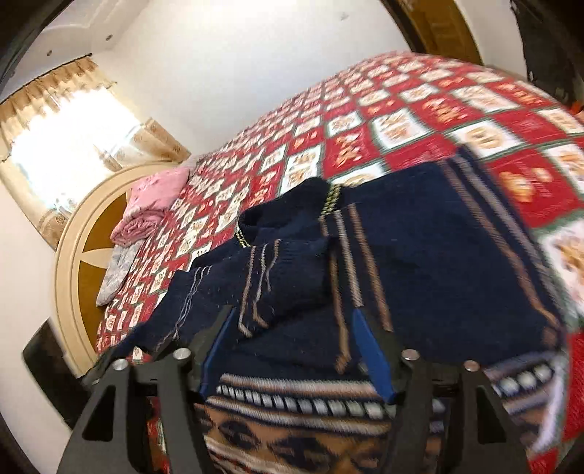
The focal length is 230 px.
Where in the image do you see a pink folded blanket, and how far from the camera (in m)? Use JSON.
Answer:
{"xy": [146, 204], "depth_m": 1.059}

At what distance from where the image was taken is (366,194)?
23.2 centimetres

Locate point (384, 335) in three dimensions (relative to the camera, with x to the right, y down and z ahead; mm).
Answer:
(37, 35, 84)

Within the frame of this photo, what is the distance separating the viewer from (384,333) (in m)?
0.09

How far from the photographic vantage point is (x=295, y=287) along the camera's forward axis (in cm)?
20.6

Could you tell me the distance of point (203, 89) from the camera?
167.0cm

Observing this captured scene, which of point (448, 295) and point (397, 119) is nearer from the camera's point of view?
point (448, 295)

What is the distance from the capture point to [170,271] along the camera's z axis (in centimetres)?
52.3

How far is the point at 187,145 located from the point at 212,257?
2.27 meters

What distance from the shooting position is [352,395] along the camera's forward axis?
0.428ft

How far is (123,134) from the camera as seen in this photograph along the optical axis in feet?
4.34

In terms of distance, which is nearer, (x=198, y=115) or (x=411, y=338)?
(x=411, y=338)

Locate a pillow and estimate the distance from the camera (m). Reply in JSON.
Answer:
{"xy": [117, 270], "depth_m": 1.048}

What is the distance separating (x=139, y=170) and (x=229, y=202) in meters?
1.51

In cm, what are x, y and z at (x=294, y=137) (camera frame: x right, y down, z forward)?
(-0.2, -30.1, 54.3)

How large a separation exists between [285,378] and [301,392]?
20mm

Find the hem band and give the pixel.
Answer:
(299, 419)

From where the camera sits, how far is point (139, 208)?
3.415ft

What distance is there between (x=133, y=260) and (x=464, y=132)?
143.6 centimetres

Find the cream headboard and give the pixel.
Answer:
[69,263]
